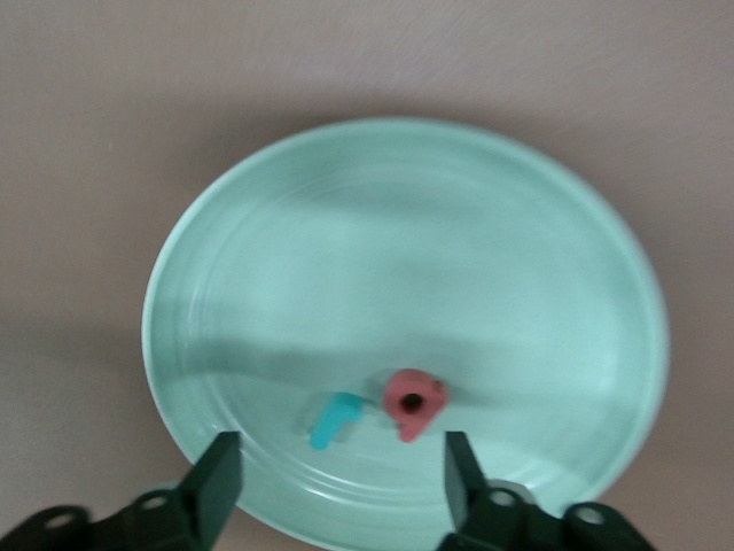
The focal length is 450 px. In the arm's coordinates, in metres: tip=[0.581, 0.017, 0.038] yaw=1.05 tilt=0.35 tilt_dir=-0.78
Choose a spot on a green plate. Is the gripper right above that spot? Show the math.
Green plate: at (362, 251)
Going straight down, the gripper lands at: (354, 387)
Error right in the picture ≈ 0.006 m
Error up in the picture ≈ 0.064 m
Picture right, in the arm's axes = (cos(yaw), sin(yaw)) = (cos(1.05), sin(1.05)) = (0.498, 0.867)
Picture up, in the arm's axes = (-sin(yaw), cos(yaw)) = (-0.867, 0.498)
Move = error right × picture right + error up × picture up = 0.006 × (0.498, 0.867) + 0.064 × (-0.867, 0.498) = (-0.053, 0.037) m
Target = tip + move = (0.581, 0.017) + (-0.053, 0.037) = (0.528, 0.054) m
Distance to move = √((-0.053)² + 0.037²) = 0.065 m
Lined up (within 0.02 m)? 0.065 ≥ 0.02, so no
